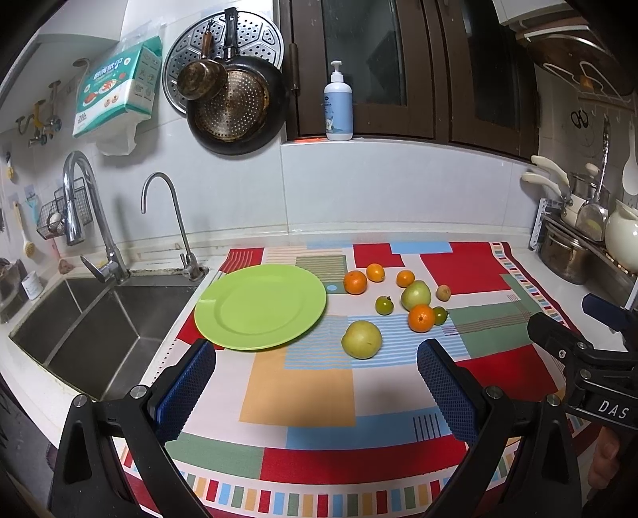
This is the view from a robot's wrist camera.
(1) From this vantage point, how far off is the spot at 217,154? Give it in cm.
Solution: Estimated at 47.6 centimeters.
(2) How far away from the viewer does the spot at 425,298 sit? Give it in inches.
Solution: Depth: 13.6 inches.
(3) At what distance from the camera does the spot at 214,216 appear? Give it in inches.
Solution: Depth: 21.9 inches.
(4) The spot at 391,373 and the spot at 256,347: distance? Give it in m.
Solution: It's about 0.175 meters.
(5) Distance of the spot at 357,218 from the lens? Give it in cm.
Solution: 55.4 centimeters from the camera.
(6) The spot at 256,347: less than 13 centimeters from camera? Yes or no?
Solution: no
